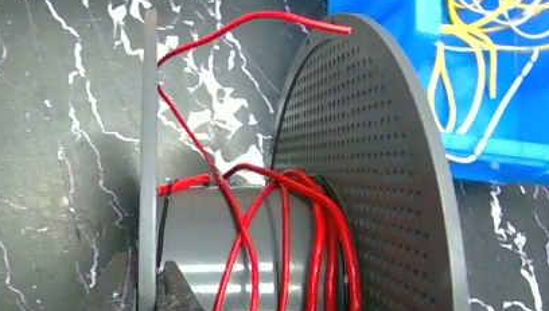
Where along the depth axis is pixel (308,171), counting from the camera?
Answer: 210mm.
Find the dark grey spool. Give the pixel, then the depth in millimeters.
Answer: (369,198), 168mm
Checking: how far is pixel (120,115) from my camera right now?
Answer: 313mm.
